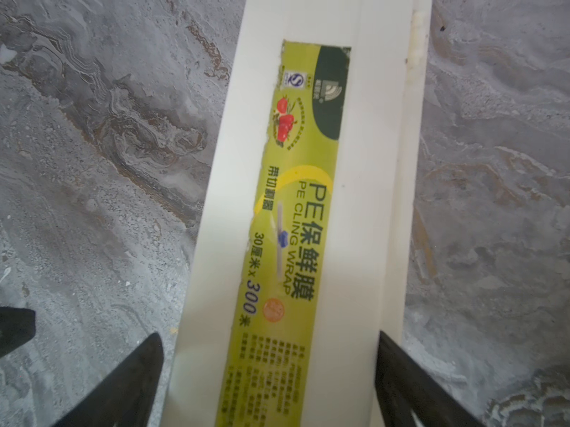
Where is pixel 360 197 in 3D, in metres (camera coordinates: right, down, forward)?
(0.028, -0.006, 0.095)

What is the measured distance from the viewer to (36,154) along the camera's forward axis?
0.199m

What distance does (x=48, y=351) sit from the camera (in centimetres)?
17.5

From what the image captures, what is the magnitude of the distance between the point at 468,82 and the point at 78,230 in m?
0.335

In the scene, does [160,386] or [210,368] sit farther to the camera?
[160,386]

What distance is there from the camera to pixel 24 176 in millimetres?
196

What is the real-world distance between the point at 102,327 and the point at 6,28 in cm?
29.6

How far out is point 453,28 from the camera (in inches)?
8.05

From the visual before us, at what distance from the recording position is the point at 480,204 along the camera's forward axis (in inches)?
7.24

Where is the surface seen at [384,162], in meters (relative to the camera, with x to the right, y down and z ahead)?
(0.038, -0.019, 0.097)

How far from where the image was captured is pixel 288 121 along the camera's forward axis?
98 mm

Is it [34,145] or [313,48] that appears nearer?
[313,48]

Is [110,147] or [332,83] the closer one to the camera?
[332,83]

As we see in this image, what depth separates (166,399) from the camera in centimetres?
8.3

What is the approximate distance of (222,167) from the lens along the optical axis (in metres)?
0.096

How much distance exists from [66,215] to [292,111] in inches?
8.41

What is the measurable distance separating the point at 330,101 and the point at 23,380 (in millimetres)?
285

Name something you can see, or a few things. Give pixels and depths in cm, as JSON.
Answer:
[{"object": "yellow-green label", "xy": [291, 221], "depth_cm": 9.2}]
